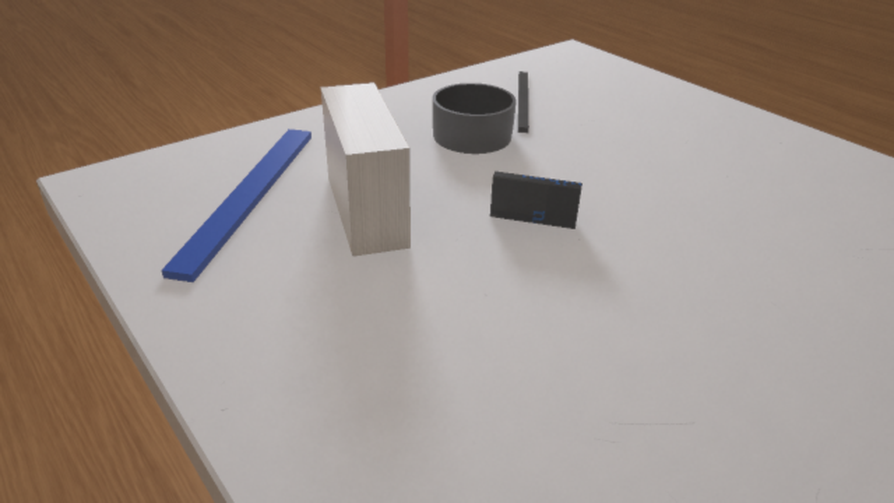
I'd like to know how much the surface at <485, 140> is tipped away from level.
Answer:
Approx. 87 deg.
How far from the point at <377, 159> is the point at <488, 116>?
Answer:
Approx. 0.149 metres.
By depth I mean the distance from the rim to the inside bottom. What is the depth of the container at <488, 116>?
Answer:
Approx. 0.028 metres.
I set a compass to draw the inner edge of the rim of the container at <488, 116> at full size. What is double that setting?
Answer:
Approx. 0.058 metres.
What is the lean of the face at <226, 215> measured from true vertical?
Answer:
Approx. 90 deg.
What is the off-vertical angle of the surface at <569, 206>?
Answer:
Approx. 0 deg.
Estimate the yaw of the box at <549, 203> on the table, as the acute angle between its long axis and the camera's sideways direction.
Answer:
Approx. 14 deg.
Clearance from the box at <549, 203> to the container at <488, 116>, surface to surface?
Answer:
Approx. 0.080 metres.
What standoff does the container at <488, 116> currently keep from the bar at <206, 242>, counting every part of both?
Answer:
Approx. 0.092 metres.
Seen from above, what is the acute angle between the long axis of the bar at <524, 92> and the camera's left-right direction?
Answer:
Approx. 85 deg.
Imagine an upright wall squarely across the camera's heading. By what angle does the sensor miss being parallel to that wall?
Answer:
Approx. 35 deg.
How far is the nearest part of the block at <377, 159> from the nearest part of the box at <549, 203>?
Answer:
Approx. 0.057 metres.
